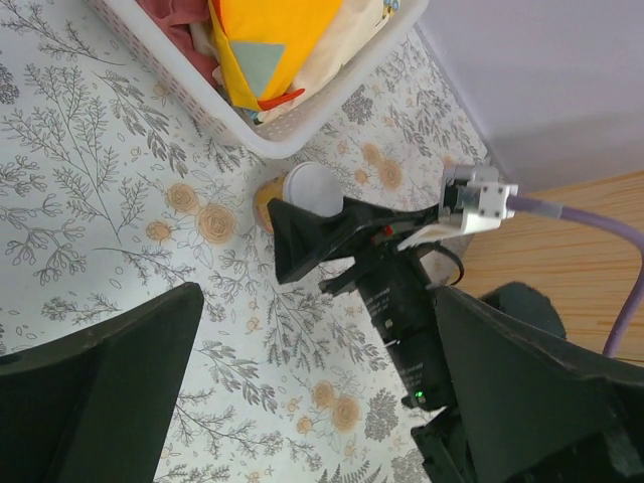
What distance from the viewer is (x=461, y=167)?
0.252m

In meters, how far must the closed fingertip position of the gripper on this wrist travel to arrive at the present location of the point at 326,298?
0.308

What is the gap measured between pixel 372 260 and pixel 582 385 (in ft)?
0.735

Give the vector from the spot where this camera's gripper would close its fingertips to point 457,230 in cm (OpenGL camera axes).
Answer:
(9.2, 2.9, -11.0)

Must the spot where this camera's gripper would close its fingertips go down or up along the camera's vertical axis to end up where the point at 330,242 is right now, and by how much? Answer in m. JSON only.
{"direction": "up", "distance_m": 0.022}

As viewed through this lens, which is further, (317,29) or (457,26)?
(457,26)

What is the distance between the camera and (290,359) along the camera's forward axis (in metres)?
0.419

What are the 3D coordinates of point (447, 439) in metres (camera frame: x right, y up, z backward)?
(0.083, -0.130, -0.262)

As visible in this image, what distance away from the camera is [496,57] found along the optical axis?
2.019ft

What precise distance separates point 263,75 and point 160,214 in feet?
0.503

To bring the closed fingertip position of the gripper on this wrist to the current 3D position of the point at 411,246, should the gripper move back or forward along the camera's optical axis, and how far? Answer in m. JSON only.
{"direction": "forward", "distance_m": 0.145}

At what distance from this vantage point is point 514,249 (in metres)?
0.543

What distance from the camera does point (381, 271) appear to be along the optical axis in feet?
0.973

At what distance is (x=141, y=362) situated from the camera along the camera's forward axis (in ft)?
0.342

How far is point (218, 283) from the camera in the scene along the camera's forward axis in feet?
1.250

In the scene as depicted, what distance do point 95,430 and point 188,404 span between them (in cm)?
29.5

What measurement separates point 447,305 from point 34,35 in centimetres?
37.8

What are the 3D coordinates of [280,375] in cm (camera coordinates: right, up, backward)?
(-4.6, -13.5, -40.9)

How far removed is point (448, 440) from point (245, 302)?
22.4 centimetres

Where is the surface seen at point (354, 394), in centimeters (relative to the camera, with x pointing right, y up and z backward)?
(3.6, -17.6, -46.3)

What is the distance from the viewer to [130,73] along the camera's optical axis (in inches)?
13.86

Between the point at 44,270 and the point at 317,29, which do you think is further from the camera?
the point at 317,29

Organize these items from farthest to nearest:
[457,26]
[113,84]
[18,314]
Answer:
[457,26] → [113,84] → [18,314]

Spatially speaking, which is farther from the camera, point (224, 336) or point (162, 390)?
point (224, 336)

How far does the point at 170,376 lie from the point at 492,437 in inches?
3.76

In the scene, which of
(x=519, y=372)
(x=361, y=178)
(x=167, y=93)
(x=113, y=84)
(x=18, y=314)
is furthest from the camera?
(x=361, y=178)

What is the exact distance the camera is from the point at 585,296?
41.0 centimetres
